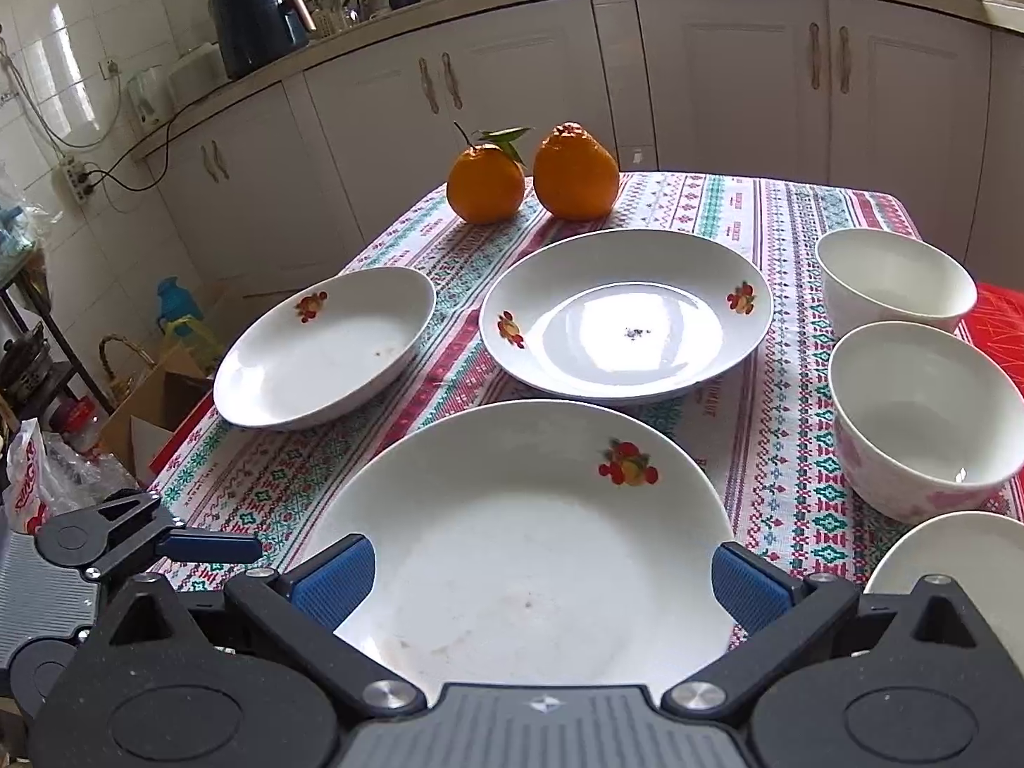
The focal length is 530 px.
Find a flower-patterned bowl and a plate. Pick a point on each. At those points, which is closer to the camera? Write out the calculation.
Flower-patterned bowl: pixel (329, 347), depth ≈ 39.8 cm
Plate: pixel (603, 314), depth ≈ 35.6 cm
Depths: 35.6 < 39.8
Answer: plate
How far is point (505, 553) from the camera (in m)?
0.24
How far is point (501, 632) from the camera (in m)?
0.21
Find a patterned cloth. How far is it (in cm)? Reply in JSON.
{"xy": [756, 425], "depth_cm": 26.9}
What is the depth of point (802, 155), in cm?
91.8
